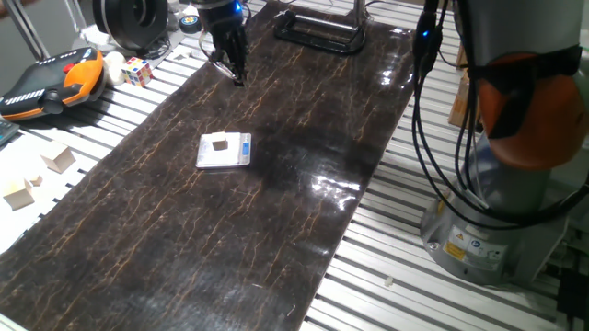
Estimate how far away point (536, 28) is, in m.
0.455
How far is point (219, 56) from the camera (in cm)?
74.9
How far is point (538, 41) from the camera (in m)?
0.458
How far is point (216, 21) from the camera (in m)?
0.721
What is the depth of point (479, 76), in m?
0.509
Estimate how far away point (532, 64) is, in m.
0.466
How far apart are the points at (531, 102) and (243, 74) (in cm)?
53.2
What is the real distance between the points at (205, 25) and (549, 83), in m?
0.533
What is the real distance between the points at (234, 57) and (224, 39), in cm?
4.3
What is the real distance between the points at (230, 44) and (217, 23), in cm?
5.2
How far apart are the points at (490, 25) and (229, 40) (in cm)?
44.8
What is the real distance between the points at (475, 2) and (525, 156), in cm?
18.9
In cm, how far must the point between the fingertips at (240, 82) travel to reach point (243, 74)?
1.7
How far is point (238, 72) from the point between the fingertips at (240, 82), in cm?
3.6
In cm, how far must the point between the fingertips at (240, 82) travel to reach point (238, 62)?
4.3
